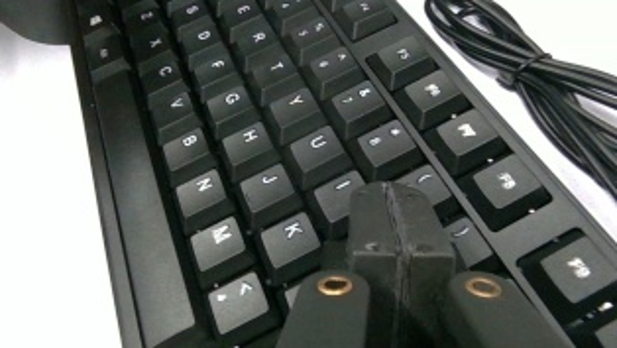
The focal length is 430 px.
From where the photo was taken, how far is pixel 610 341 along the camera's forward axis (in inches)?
3.44

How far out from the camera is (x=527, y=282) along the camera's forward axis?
0.332 feet

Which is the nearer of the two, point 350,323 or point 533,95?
point 350,323

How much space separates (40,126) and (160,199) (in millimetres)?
92

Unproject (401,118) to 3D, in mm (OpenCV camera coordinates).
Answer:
(30, -17, 134)

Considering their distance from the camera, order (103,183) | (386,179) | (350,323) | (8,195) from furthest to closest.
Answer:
(8,195)
(103,183)
(386,179)
(350,323)

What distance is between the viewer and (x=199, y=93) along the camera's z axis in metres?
0.162

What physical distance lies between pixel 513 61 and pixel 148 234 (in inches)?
5.29

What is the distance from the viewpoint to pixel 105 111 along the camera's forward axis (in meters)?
0.167

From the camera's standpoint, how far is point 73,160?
0.586 ft

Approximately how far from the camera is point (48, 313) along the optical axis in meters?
0.145

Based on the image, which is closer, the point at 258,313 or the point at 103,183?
the point at 258,313

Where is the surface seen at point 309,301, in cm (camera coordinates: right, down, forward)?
(0.0, 2.0, 6.6)

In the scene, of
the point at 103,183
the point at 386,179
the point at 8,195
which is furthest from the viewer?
the point at 8,195

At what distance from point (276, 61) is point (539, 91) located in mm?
92

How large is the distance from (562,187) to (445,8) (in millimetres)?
89

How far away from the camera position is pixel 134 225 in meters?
0.138

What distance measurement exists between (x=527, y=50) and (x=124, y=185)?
0.487 feet

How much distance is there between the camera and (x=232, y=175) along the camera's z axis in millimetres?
137

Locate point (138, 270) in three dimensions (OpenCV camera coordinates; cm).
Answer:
(-5.0, 2.9, 13.0)

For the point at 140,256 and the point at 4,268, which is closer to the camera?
the point at 140,256

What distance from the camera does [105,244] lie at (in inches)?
5.53

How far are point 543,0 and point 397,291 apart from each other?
15.7cm
